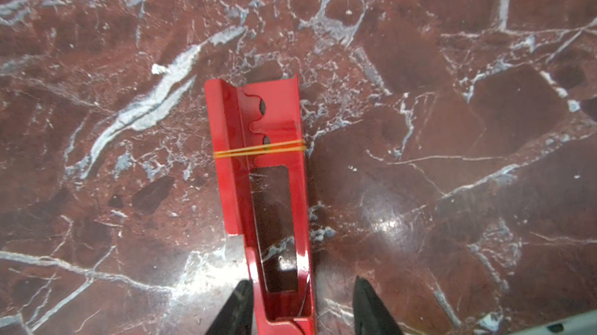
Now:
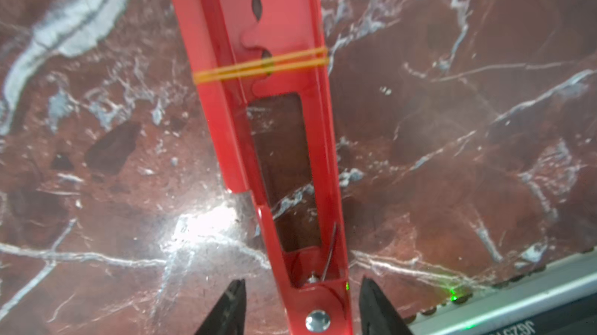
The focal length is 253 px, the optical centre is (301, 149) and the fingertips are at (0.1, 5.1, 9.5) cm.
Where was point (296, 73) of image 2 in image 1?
[285, 152]
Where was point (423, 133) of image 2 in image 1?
[383, 203]
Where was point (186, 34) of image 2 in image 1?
[212, 126]
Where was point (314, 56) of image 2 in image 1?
[294, 145]
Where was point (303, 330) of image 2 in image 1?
out of view
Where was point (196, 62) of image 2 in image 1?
[216, 144]
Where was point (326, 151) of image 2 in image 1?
[303, 211]
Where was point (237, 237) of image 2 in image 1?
[232, 275]
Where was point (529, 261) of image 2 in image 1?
[487, 330]
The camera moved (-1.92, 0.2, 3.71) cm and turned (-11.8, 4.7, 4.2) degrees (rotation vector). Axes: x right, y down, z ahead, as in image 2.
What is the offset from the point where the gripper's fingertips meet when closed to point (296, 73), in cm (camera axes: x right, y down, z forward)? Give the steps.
Match in image 1: (285, 152)
Lens distortion: small
Corrected for the turn = (285, 152) rotated by (11.8, -4.7, -4.2) degrees = (262, 101)
Disparity in x = 262 - 296 = -34 px
Pixels from centre = 262 - 301 = -39 px
Depth = (focal length * move right - pixels from centre * move ahead) / disparity = (253 * (-1.92) - (-39) * 3.71) / (-34) = (-485.76 - (-144.69)) / (-34) = -341.07 / (-34) = 10.0 cm
Right of the camera ~ -0.2 cm
Down from the camera ~ -2.8 cm
Offset = (right, down, depth) - fingertips = (-0.2, -2.8, 10.0) - (0.1, 5.1, 9.5) = (-0.3, -7.9, 0.5) cm
Would the fingertips close on that exact spot? no
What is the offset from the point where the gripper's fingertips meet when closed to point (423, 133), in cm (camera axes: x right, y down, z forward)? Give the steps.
Match in image 1: (383, 203)
Lens distortion: small
Corrected for the turn = (383, 203) rotated by (11.8, -4.7, -4.2) degrees = (361, 144)
Disparity in x = 361 - 423 = -62 px
Pixels from centre = 361 - 301 = 60 px
Depth = (focal length * move right - pixels from centre * move ahead) / disparity = (253 * (-1.92) - 60 * 3.71) / (-62) = (-485.76 - 222.6) / (-62) = -708.36 / (-62) = 11.4 cm
Right of the camera = (x - centre x) * depth / focal length = (423 - 301) * 11.4 / 253 = 5.5 cm
Down from the camera = (y - centre y) * depth / focal length = (133 - 149) * 11.4 / 253 = -0.7 cm
Offset = (right, down, depth) - fingertips = (5.5, -0.7, 11.4) - (0.1, 5.1, 9.5) = (5.4, -5.8, 1.9) cm
Would the fingertips close on that exact spot? no
